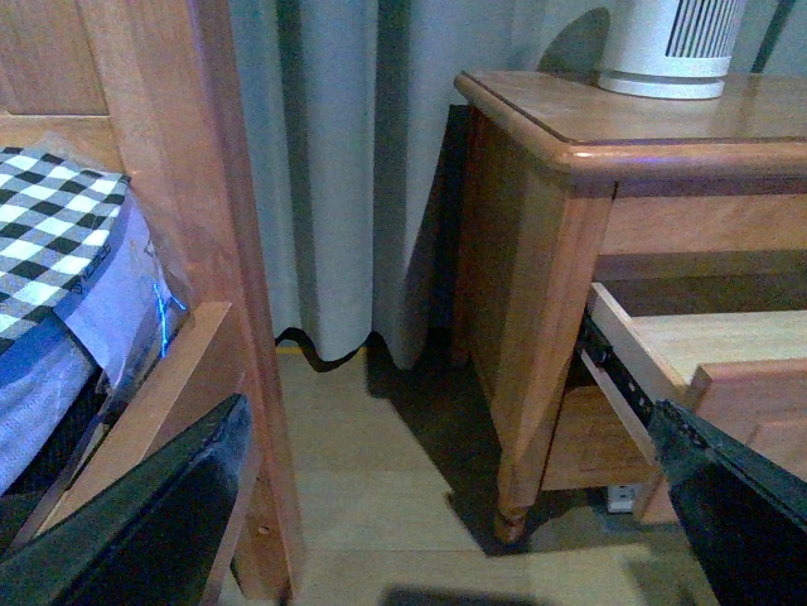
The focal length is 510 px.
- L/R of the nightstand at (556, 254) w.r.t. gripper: Right
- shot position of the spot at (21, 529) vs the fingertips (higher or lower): Lower
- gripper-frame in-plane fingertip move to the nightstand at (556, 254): Right 11.3 centimetres / down 9.1 centimetres
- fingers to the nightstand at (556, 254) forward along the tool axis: 28.7 centimetres
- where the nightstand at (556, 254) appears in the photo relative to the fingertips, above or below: Above
